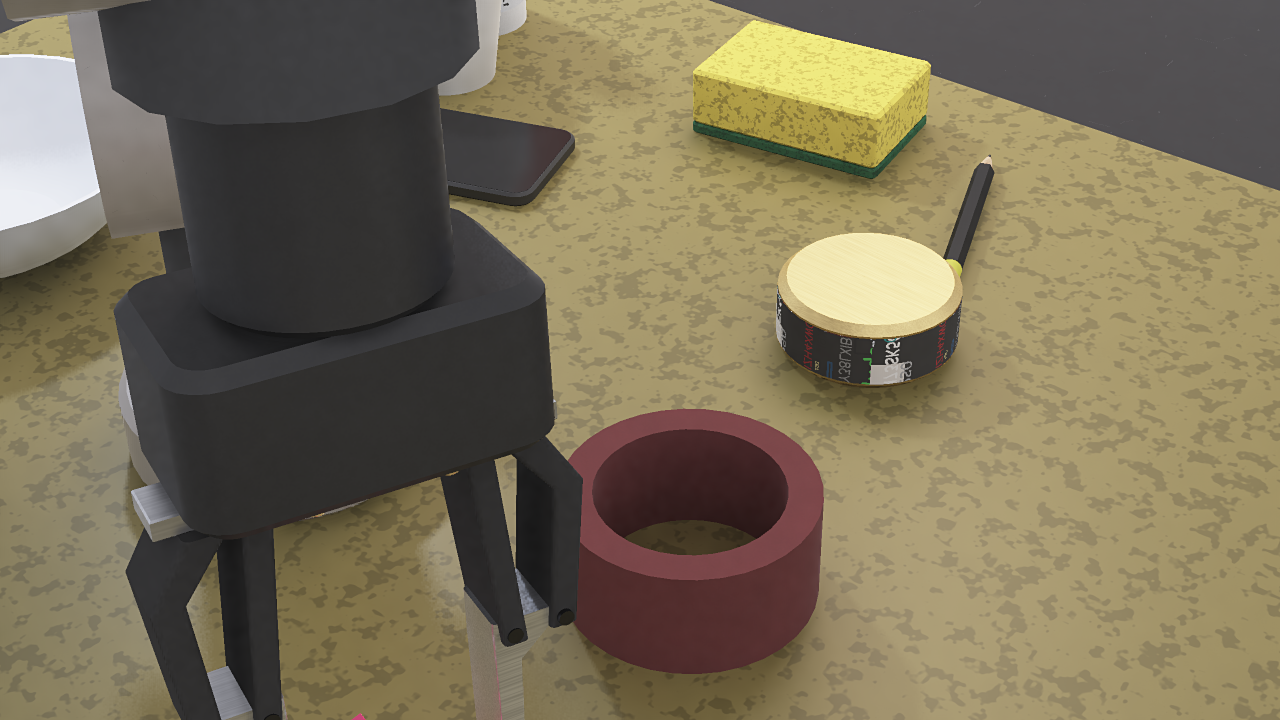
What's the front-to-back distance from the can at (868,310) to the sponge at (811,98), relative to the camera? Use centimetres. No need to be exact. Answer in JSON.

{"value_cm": 16}

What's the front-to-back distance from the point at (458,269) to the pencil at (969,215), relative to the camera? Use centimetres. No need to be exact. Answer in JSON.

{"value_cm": 52}

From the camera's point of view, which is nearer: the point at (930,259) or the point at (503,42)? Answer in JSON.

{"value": "point at (930,259)"}

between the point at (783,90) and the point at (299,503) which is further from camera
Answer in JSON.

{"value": "point at (783,90)"}

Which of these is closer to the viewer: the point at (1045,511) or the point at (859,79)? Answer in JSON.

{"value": "point at (1045,511)"}

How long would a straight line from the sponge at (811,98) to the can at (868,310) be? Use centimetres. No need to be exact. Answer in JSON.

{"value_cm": 19}

